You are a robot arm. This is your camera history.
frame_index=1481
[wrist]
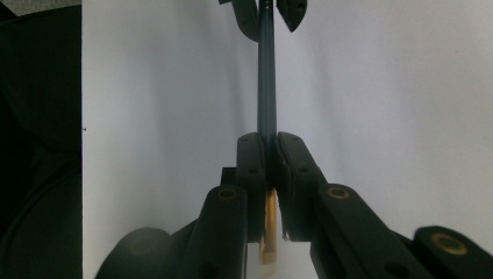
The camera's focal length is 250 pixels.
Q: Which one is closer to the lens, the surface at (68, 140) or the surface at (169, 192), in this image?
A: The surface at (169, 192)
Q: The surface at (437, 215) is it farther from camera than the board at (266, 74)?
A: Yes
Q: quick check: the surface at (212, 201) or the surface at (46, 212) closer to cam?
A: The surface at (212, 201)
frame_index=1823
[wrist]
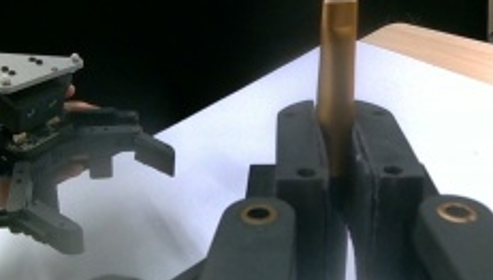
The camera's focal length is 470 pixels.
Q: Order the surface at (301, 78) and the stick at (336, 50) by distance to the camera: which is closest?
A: The stick at (336, 50)
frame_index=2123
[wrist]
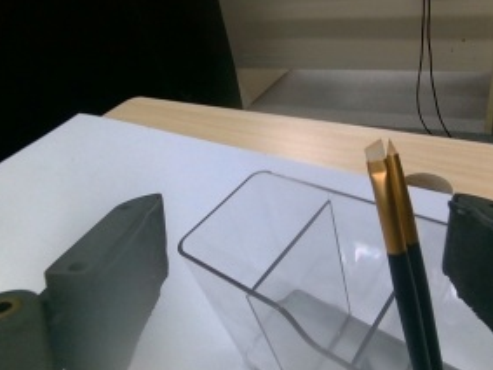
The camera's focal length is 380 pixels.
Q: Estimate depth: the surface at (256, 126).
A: About 49.1 centimeters
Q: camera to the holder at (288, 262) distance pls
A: About 15.5 centimeters
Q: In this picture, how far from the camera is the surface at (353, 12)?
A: About 137.7 centimeters
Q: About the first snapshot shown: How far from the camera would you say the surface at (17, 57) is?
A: About 30.6 centimeters
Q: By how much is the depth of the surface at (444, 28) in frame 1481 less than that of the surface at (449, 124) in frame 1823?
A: 23.3 centimeters
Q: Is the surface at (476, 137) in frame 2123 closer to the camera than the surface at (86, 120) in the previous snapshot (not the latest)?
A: No
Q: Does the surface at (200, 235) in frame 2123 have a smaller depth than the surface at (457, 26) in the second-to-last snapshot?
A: Yes
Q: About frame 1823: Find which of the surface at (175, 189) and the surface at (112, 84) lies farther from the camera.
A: The surface at (112, 84)
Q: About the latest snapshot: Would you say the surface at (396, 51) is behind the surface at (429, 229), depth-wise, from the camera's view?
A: Yes
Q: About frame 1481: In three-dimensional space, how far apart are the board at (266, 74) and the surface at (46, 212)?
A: About 29.8 centimeters
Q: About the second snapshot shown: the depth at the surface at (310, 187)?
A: About 7.8 centimeters
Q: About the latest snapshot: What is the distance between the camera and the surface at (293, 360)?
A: About 15.2 centimeters
